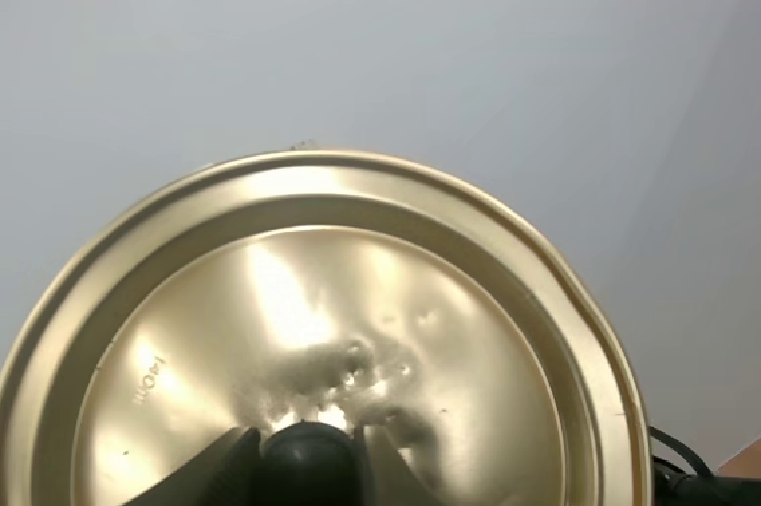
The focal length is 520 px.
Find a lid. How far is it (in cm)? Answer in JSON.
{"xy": [340, 288], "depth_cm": 14.7}
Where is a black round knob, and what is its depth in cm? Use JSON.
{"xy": [304, 482], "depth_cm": 11.6}
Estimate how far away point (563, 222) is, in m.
0.48
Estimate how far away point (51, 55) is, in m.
0.35
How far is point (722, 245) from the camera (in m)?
0.54
